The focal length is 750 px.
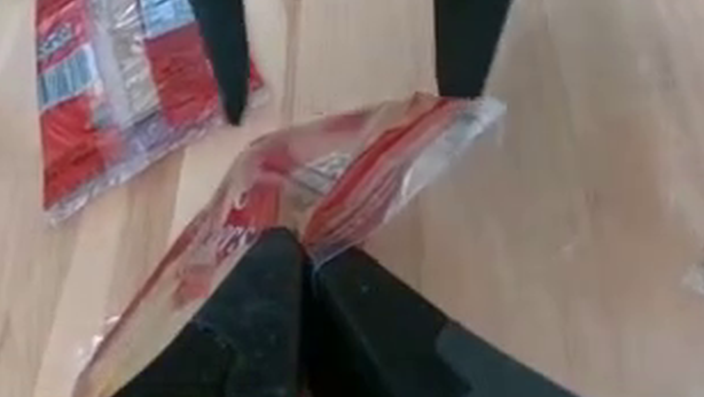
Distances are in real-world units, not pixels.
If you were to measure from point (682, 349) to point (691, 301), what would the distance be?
0.013m

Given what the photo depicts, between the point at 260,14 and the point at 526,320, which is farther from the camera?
the point at 260,14

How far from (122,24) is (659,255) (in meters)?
0.240

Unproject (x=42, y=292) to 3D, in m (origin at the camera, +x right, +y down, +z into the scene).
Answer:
(-0.120, 0.037, 0.277)

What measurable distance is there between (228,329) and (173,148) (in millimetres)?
226

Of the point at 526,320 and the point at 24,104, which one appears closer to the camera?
the point at 526,320

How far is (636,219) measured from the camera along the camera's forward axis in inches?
8.33

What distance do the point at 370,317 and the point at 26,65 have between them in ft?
1.181

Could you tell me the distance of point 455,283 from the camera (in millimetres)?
220

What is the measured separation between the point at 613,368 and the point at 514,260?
0.123 feet

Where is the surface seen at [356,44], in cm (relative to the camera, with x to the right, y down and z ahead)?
(0.1, -6.0, 28.8)

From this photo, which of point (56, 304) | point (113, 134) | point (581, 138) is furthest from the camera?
point (113, 134)

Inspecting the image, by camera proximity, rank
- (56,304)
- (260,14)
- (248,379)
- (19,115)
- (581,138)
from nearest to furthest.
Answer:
(248,379) < (581,138) < (56,304) < (260,14) < (19,115)

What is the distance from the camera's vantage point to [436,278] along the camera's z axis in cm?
22.3

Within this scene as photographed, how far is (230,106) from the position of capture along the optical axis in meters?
0.183

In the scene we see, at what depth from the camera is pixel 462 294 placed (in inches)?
8.56

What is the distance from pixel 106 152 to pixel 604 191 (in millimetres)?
184

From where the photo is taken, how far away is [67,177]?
0.962 ft

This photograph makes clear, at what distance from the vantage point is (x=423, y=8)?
286mm

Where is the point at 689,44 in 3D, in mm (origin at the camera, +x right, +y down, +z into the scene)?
(97, -46, 236)

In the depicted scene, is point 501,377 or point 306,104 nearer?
point 501,377

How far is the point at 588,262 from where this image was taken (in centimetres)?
21.0

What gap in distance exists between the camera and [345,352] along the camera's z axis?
0.260 feet
